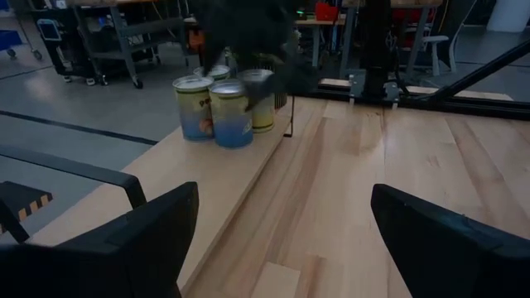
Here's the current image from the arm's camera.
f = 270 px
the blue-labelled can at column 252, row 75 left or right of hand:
left
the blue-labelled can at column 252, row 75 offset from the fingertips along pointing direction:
38 centimeters
